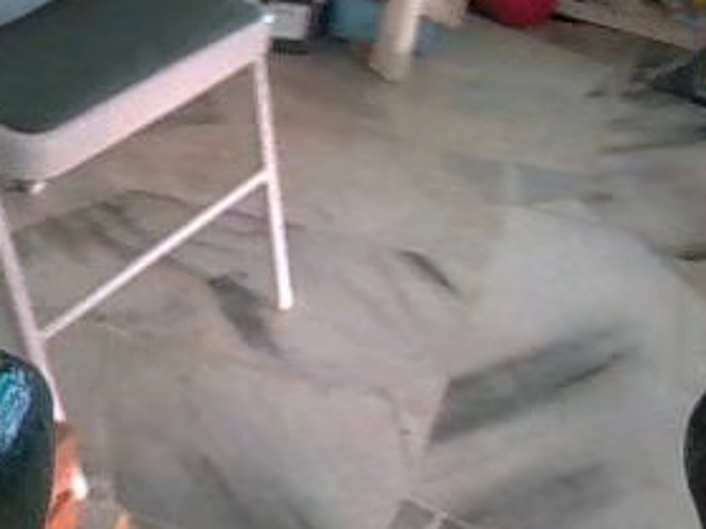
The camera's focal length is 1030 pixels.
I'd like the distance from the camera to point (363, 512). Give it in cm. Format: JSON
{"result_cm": 106.2}
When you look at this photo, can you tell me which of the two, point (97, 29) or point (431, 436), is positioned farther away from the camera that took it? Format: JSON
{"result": "point (431, 436)"}
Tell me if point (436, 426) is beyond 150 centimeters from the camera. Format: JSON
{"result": false}
